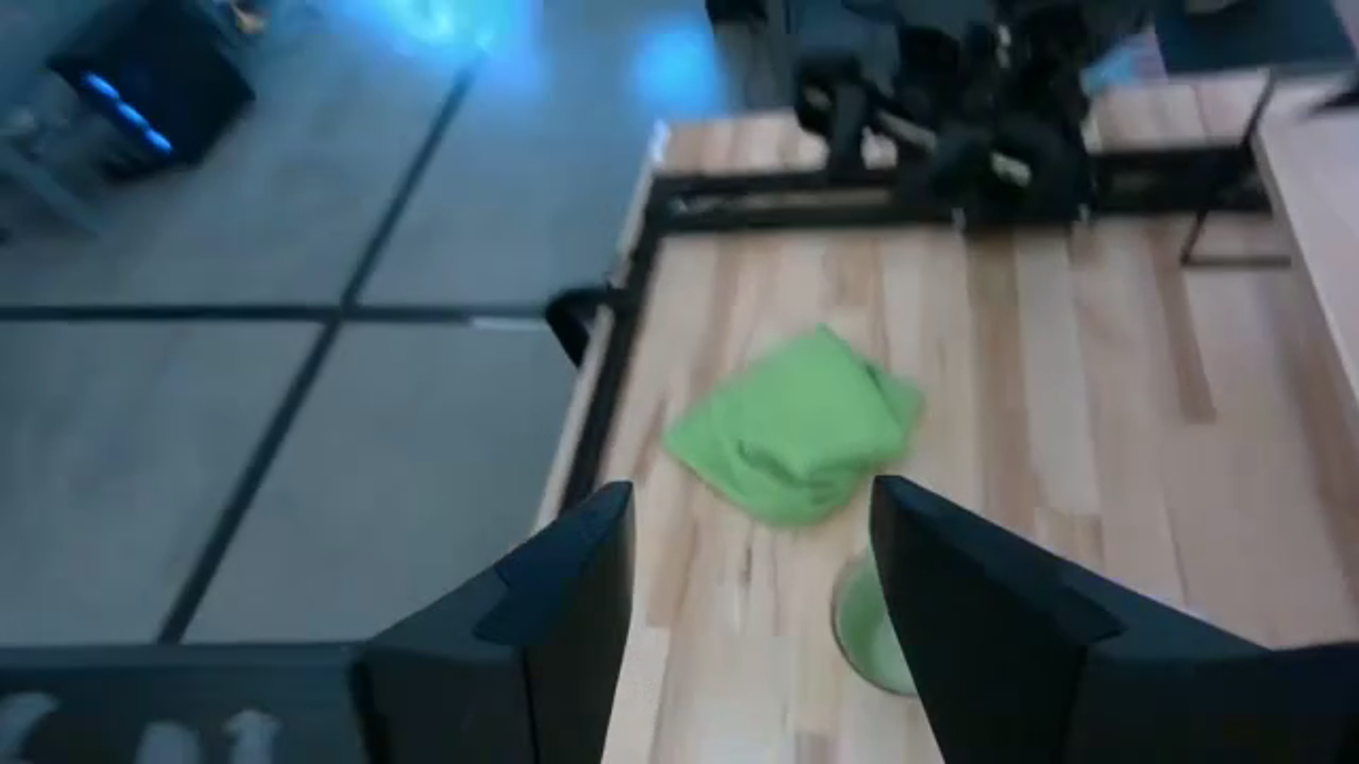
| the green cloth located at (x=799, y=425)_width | 6.5in |
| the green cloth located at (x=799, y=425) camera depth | 21.5in |
